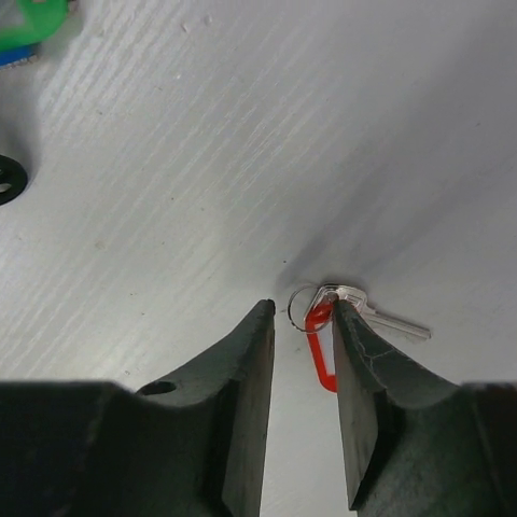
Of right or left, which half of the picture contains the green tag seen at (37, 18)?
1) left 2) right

1

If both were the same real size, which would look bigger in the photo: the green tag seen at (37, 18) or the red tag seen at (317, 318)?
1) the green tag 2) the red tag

1

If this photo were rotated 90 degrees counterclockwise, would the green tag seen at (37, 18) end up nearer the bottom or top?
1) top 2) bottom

2

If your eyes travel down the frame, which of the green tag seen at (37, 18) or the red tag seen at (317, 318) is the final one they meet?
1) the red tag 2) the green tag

1

